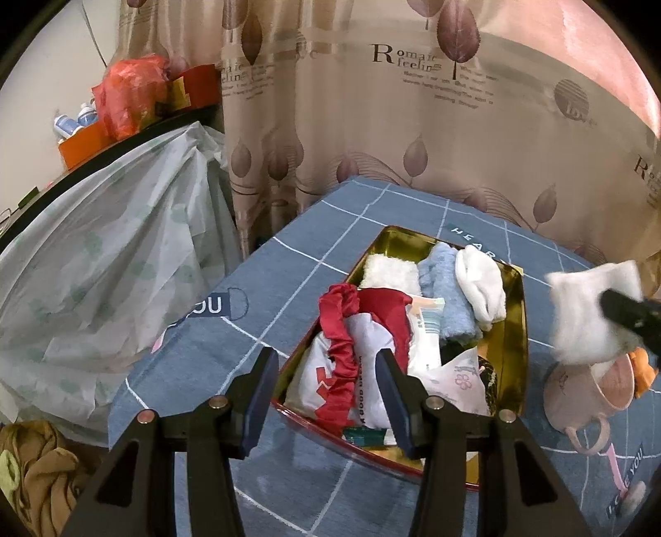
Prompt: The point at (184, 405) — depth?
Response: Depth: 0.180 m.

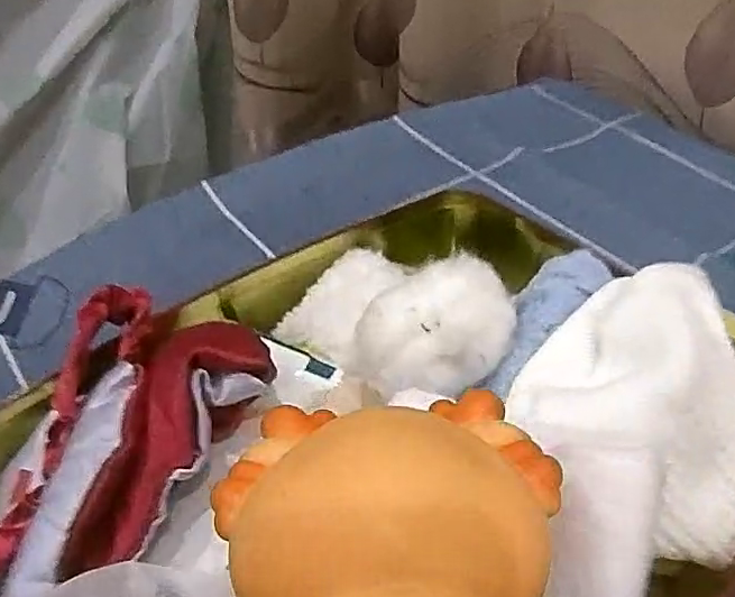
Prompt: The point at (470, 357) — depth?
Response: Depth: 0.184 m.

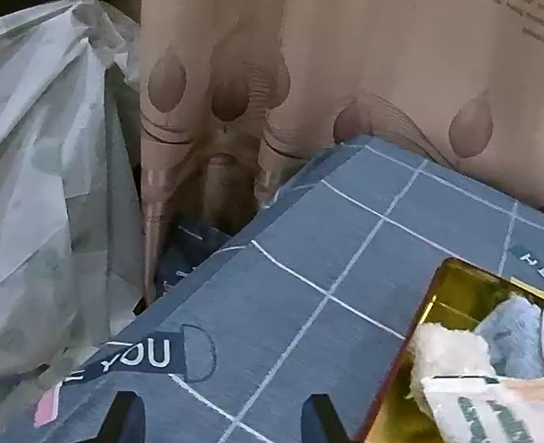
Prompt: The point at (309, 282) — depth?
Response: Depth: 0.338 m.

